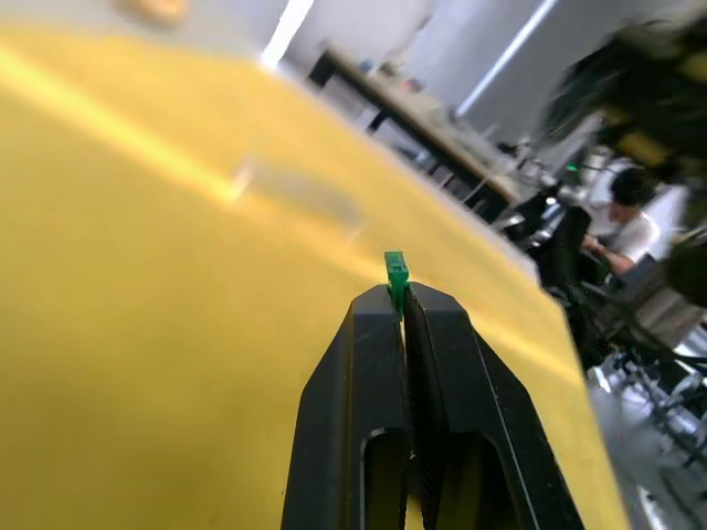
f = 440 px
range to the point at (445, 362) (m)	0.067
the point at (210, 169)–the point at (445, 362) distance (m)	0.251
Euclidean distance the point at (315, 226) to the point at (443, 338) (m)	0.243
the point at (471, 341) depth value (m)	0.071
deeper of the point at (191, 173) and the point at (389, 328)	point at (191, 173)
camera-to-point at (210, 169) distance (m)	0.281
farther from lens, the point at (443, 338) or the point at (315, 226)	point at (315, 226)
